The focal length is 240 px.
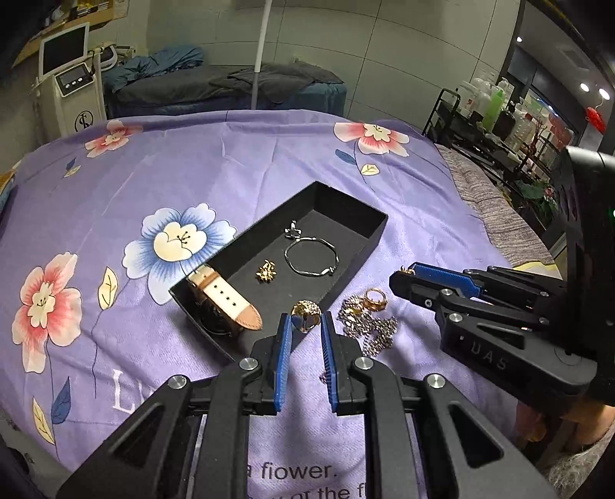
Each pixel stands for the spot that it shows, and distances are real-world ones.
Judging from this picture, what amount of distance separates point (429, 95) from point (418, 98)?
0.074 metres

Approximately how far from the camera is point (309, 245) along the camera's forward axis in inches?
9.94

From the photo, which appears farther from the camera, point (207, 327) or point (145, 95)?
point (145, 95)

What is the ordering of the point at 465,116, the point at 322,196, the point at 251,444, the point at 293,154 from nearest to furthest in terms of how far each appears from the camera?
the point at 251,444 → the point at 322,196 → the point at 293,154 → the point at 465,116

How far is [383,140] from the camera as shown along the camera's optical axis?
0.416 meters

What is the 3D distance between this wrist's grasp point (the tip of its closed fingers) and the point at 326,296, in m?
0.045

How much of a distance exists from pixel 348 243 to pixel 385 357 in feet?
0.428

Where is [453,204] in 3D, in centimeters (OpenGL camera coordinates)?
(25.0, 9.4, -33.9)

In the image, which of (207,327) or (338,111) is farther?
(338,111)

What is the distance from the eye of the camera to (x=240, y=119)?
0.414 metres

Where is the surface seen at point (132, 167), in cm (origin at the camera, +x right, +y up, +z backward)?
(-31.0, 16.2, -30.9)

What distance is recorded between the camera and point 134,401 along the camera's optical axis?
0.415 feet

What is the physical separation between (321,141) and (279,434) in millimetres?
449

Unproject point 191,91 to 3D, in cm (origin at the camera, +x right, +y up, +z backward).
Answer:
(-51.8, 75.5, -76.6)

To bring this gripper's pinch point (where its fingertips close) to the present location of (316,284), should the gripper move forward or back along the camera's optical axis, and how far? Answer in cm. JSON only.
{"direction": "forward", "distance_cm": 9.2}

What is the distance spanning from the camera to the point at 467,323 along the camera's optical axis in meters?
0.085

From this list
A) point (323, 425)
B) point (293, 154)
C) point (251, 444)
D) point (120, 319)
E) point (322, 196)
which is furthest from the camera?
point (293, 154)

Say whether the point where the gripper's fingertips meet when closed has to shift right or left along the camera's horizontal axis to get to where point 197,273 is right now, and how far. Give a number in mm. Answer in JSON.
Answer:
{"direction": "left", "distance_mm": 77}

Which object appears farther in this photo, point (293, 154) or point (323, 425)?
point (293, 154)

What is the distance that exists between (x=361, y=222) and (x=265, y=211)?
11.5cm

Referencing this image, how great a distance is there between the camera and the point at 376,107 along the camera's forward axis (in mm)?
1150

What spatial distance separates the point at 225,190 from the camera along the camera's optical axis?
11.75 inches

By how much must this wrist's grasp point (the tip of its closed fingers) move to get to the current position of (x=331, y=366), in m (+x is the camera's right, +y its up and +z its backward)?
(0.009, -0.005, 0.051)

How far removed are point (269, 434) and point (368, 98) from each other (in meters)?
1.519

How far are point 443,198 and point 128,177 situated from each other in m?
0.533

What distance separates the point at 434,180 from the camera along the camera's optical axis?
346 mm

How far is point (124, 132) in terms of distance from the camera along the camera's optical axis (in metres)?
0.381
